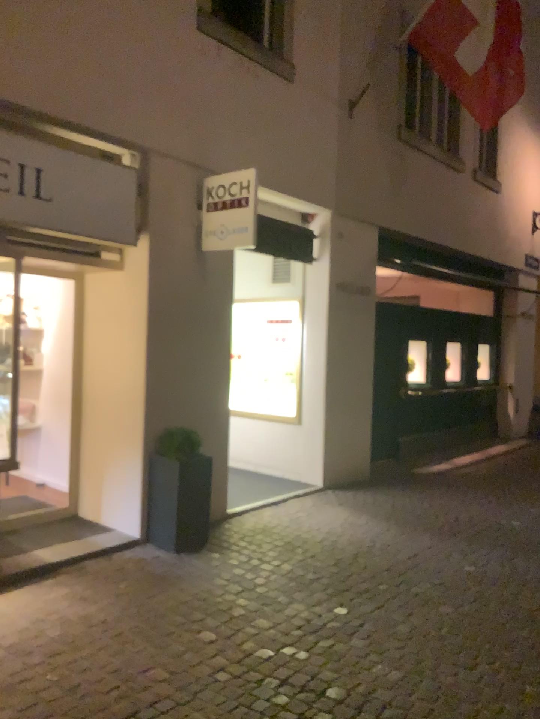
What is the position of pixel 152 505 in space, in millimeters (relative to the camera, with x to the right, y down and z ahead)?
(-929, 1153, 4799)

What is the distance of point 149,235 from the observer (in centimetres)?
478

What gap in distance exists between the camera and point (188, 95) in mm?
4905

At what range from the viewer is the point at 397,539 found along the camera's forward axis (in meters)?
4.98

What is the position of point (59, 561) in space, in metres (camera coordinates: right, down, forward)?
(-1.45, 1.40, 4.20)

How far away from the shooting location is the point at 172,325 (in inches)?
194

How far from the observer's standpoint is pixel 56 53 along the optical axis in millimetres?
4034

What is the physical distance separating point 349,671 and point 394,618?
0.71 metres

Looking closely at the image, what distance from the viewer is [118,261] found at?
15.9 ft

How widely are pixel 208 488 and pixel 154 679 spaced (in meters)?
2.09

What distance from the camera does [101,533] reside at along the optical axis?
188 inches

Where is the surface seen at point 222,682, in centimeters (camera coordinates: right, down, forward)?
(-23, 155, 292)

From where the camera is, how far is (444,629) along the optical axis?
11.4 ft

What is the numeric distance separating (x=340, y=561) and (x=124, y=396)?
214 centimetres

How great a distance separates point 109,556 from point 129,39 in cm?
383

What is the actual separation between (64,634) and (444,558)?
9.00 feet

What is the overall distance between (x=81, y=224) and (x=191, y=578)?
102 inches

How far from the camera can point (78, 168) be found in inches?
168
